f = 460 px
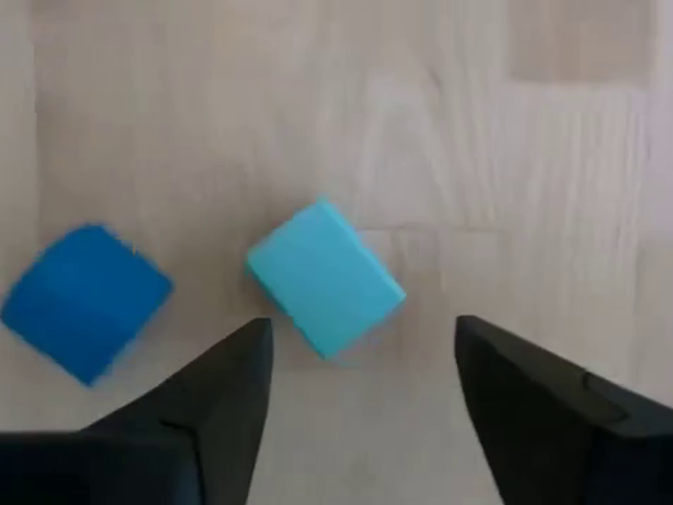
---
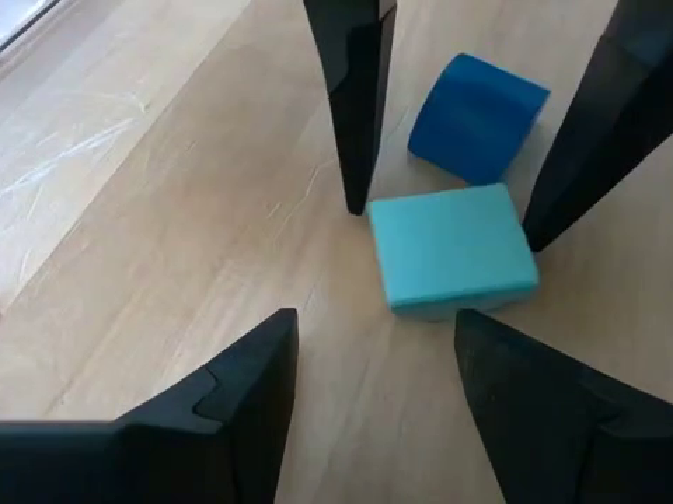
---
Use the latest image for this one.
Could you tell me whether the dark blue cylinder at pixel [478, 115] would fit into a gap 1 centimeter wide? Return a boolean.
False
